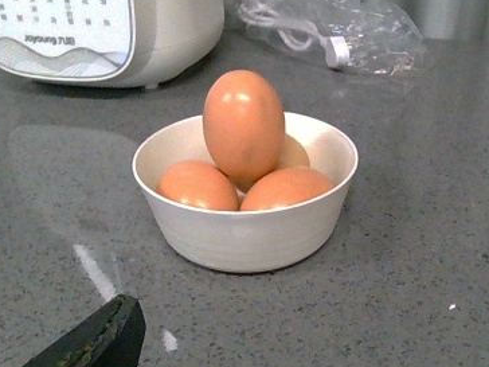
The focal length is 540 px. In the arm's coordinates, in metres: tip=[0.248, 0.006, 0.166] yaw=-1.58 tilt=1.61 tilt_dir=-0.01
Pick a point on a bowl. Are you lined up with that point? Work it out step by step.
Bowl: at (246, 239)
Going straight down, the gripper lands: below the image
Error right in the image: about -0.038 m
Error up in the image: about 0.133 m
Image right, in the arm's axes = (cos(yaw), sin(yaw)) = (cos(-1.58), sin(-1.58)) = (-0.009, -1.000)
Image up, in the arm's axes = (-sin(yaw), cos(yaw)) = (1.000, -0.009)
Move = error right * image right + error up * image up = -0.038 * (-0.009, -1.000) + 0.133 * (1.000, -0.009) = (0.133, 0.037) m
New position = tip + move = (0.248, 0.006) + (0.133, 0.037) = (0.381, 0.043) m
Length of the move = sqrt(0.133^2 + 0.037^2) = 0.138 m
Lined up (within 0.02 m)? 0.138 >= 0.02, so no
